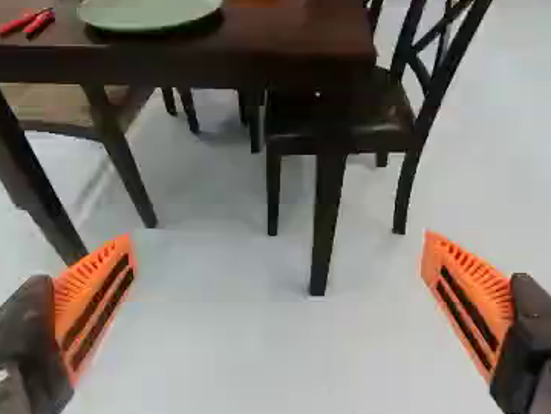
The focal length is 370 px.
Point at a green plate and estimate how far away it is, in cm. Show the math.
Location: (163, 5)
Edge pixels: (77, 13), (220, 1)
Size in pixels = sqrt((220 - 77)^2 + (13 - 1)^2) = 144 px
Actual size: about 23.9 cm
Depth = focal length * actual size / size in pixels = 370 * 23.9 / 144 = 61.4 cm
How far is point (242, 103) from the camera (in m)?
1.623
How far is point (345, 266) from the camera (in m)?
1.051
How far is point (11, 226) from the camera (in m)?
1.112
